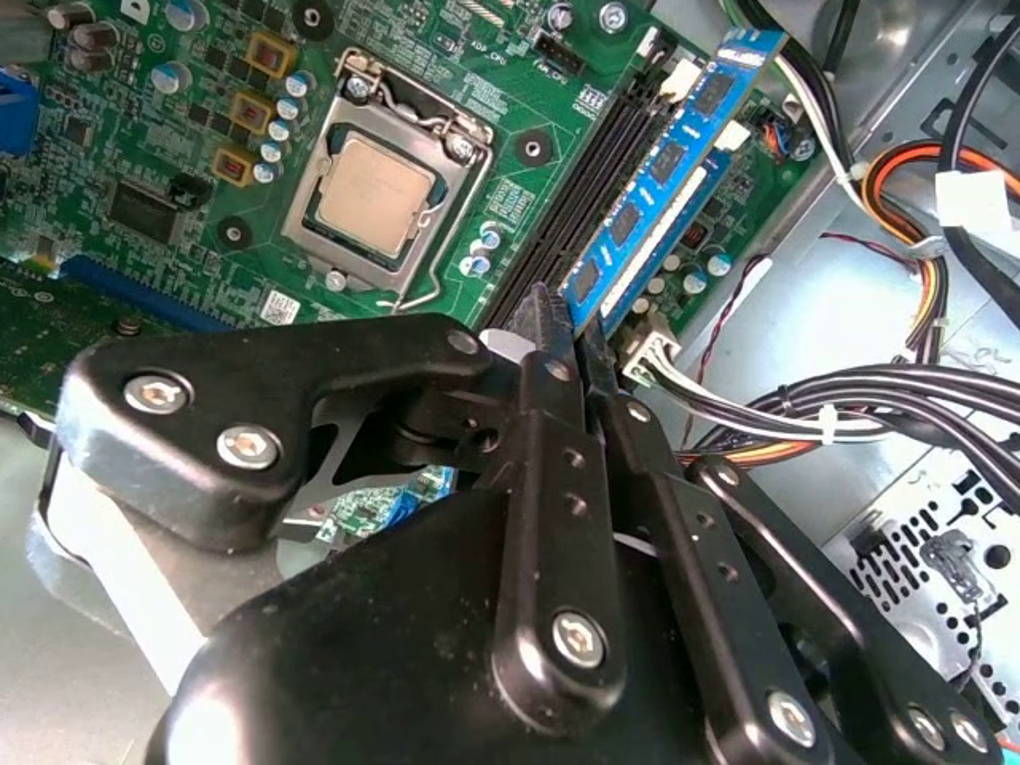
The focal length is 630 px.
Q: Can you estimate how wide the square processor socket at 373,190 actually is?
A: 0.032 m or so.
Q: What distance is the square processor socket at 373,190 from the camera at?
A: Somewhere near 0.202 m.
